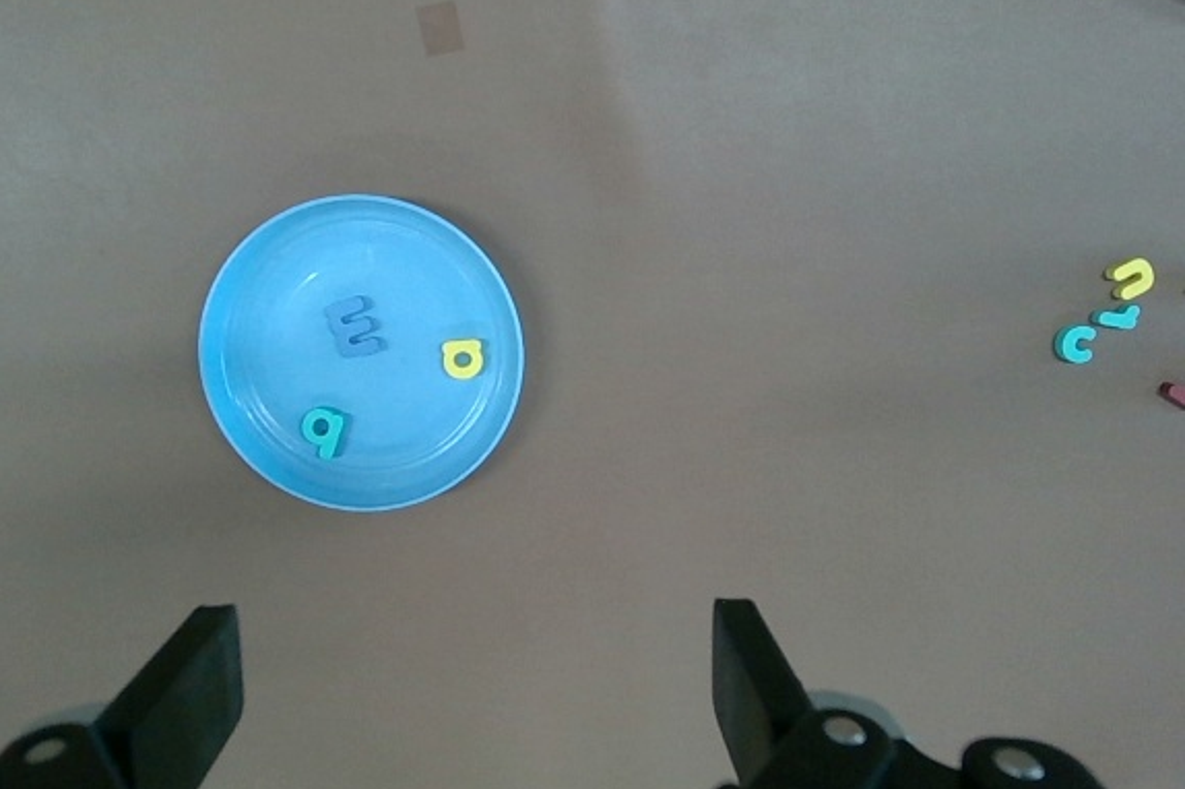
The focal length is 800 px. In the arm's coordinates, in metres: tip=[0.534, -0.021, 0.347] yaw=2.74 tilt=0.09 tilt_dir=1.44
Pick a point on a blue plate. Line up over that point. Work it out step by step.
Blue plate: pixel (362, 341)
Going straight down, the gripper lands at: (502, 322)
Offset right in the picture ~ -0.088 m
Offset up in the picture ~ -0.012 m
Picture right, in the arm's axes = (cos(yaw), sin(yaw)) = (cos(2.74), sin(2.74)) = (-0.920, 0.391)
Picture up, in the arm's axes = (-sin(yaw), cos(yaw)) = (-0.391, -0.920)
Move = offset right * picture right + offset up * picture up = -0.088 * (-0.920, 0.391) + (-0.012) * (-0.391, -0.920) = (0.086, -0.023) m
Goal = tip + move = (0.534, -0.021) + (0.086, -0.023) = (0.620, -0.044) m
Length of the move = sqrt(0.086**2 + (-0.023)**2) = 0.089 m
Already lined up (within 0.02 m)? 0.089 >= 0.02, so no
